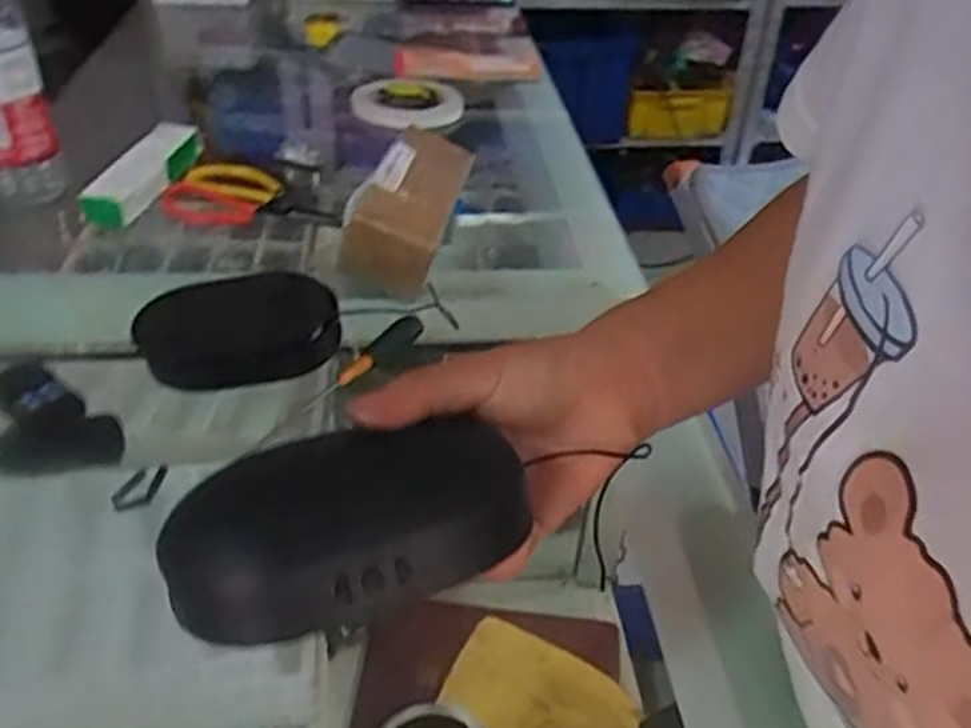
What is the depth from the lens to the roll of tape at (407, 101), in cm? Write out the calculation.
Edges: (349, 104), (464, 104)
Actual size across the view ≈ 12.4 cm
Size in pixels = 464 − 349 = 115 px
Focal length ≈ 840 px
Depth = focal length × actual size / size in pixels = 840 × 12.4 / 115 = 90.6 cm
